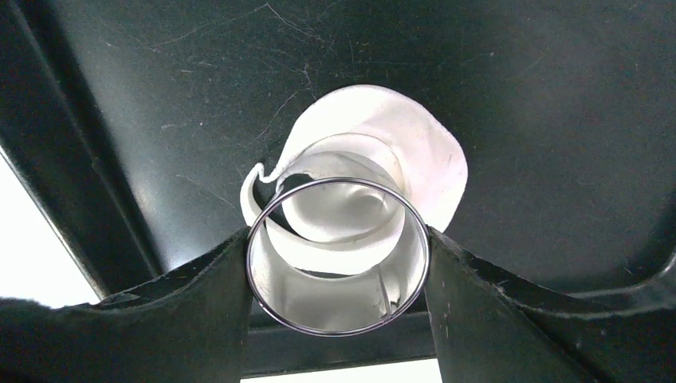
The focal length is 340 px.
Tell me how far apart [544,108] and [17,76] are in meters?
0.213

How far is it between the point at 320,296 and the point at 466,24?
0.126 metres

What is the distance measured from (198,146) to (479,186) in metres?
0.139

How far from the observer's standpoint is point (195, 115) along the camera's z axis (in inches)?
5.79

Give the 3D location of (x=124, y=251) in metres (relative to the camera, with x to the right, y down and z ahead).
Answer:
(-0.110, 0.030, 0.174)

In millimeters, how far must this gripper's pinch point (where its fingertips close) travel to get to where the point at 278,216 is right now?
33

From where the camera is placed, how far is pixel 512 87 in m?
0.150

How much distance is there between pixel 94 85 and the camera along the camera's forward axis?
13.8 centimetres

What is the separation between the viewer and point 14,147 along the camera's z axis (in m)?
0.125

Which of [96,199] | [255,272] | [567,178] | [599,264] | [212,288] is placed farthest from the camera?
[599,264]

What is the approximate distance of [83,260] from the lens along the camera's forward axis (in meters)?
0.154

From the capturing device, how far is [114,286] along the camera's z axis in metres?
0.169

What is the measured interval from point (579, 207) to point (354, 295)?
0.138m

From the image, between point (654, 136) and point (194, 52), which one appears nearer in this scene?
point (194, 52)

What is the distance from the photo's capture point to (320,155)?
14.6cm

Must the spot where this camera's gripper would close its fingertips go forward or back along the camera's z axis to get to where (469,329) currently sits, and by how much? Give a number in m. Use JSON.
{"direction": "back", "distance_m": 0.057}

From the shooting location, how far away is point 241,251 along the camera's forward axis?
12.2cm

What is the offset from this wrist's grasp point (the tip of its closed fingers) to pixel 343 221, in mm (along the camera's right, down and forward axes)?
(2, -4, 15)

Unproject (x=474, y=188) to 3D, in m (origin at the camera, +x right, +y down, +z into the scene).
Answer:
(0.069, -0.002, 0.177)

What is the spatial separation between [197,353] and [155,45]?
11.3cm

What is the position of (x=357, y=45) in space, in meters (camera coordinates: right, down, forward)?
(0.007, -0.059, 0.136)

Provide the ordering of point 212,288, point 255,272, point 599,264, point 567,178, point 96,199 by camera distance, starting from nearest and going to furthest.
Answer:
point 212,288 < point 255,272 < point 96,199 < point 567,178 < point 599,264

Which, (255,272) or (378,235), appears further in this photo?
(378,235)

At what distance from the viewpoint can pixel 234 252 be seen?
0.113 metres

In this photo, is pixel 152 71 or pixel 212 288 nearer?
pixel 212 288

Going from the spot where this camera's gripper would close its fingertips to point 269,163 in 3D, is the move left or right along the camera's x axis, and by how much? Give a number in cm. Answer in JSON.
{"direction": "left", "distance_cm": 3.3}

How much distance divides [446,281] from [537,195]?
0.334ft
